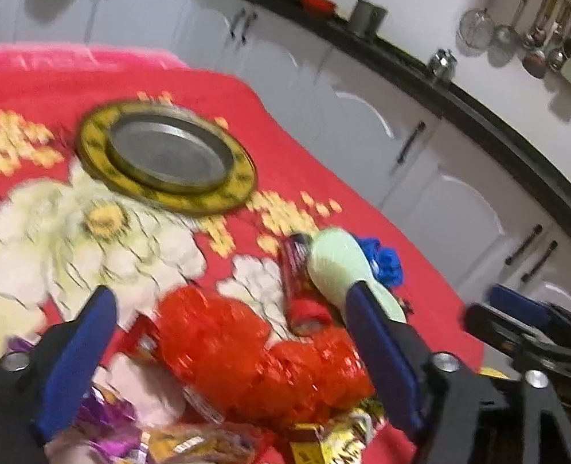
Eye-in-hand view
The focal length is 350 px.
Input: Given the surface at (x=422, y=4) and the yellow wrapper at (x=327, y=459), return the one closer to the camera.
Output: The closer one is the yellow wrapper at (x=327, y=459).
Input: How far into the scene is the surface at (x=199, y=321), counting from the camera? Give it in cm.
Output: It's roughly 15.8 centimetres from the lens.
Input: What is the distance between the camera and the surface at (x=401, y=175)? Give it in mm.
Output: 904 millimetres or so.
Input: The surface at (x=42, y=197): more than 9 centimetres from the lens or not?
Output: yep
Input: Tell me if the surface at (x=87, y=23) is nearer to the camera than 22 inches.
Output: nope
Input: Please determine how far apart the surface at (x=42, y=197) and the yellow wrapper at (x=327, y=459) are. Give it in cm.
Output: About 26.5 centimetres apart.
